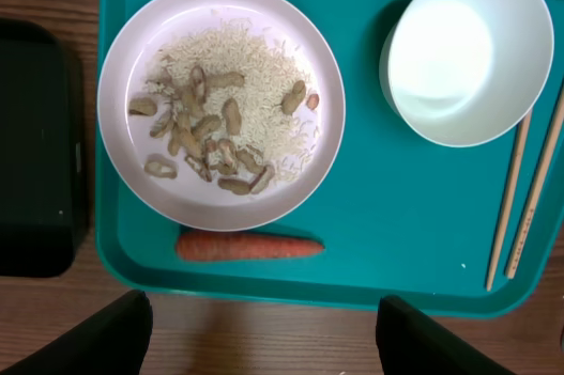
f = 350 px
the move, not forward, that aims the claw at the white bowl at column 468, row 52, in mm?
Right 164 mm / up 46 mm
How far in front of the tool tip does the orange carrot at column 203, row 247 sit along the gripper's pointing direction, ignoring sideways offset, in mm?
Approximately 163 mm
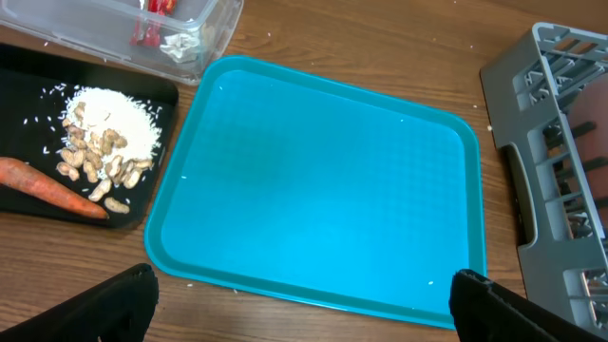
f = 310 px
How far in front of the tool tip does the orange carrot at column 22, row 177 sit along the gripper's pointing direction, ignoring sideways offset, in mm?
Approximately 200 mm
